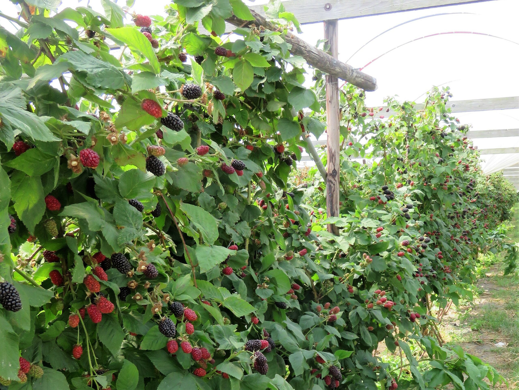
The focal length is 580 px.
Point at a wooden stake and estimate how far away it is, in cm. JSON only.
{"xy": [332, 130], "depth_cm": 358.4}
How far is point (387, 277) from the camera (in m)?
3.357
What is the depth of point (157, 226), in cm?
205.4
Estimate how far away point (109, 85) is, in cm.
162.2
